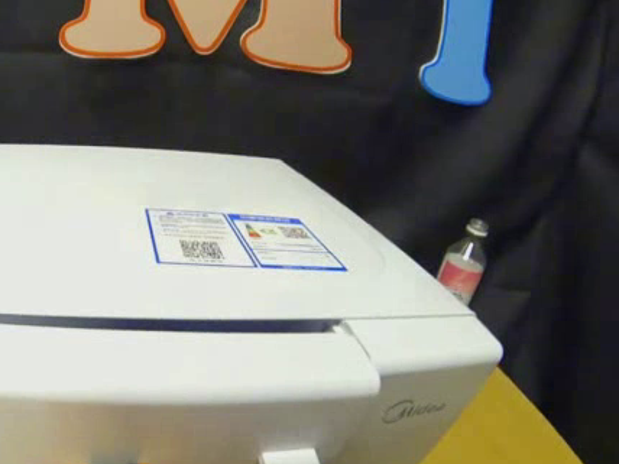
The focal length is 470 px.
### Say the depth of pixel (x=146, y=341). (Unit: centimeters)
~12.4 cm

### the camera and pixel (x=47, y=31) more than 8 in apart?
yes

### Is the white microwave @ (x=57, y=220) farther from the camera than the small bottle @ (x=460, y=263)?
no

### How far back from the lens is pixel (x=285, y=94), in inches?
~21.1 in

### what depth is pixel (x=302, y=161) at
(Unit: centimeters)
~58.9 cm

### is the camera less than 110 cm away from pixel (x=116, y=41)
yes

